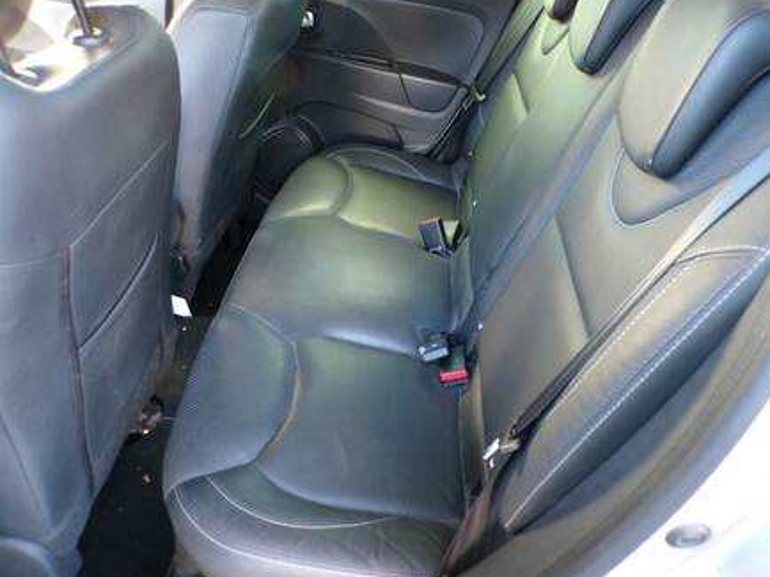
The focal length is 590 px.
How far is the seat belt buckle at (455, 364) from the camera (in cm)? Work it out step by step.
Edges: (453, 347), (453, 385)
Real size: about 7.4 cm
Apparent size = 385 - 347 = 38 px
Depth = focal length * real size / apparent size = 590 * 7.4 / 38 = 114.9 cm
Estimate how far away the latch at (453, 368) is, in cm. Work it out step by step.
Edges: (454, 347), (454, 385)
Real size: about 7.4 cm
Apparent size = 385 - 347 = 38 px
Depth = focal length * real size / apparent size = 590 * 7.4 / 38 = 114.9 cm
